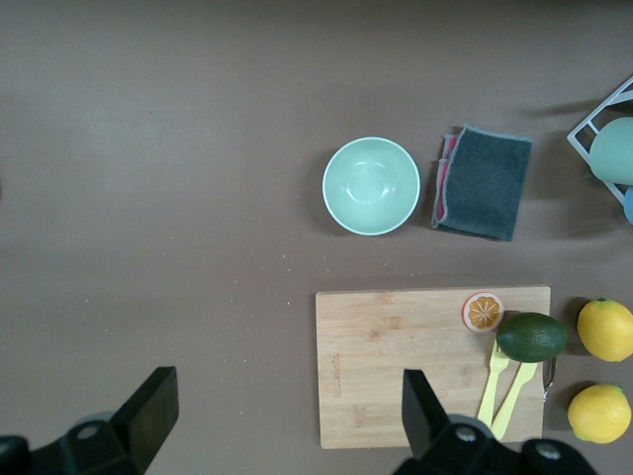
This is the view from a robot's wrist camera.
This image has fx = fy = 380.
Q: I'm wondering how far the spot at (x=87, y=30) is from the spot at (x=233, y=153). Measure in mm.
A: ~244 mm
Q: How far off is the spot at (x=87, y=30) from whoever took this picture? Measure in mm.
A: 492 mm from the camera.
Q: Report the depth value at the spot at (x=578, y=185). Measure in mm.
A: That's 521 mm.
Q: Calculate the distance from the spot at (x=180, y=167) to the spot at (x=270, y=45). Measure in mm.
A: Just about 201 mm.
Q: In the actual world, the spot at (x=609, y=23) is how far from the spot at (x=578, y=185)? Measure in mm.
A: I get 209 mm.
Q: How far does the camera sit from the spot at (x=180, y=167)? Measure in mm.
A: 518 mm or so.
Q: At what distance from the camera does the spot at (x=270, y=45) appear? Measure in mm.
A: It's roughly 496 mm from the lens.
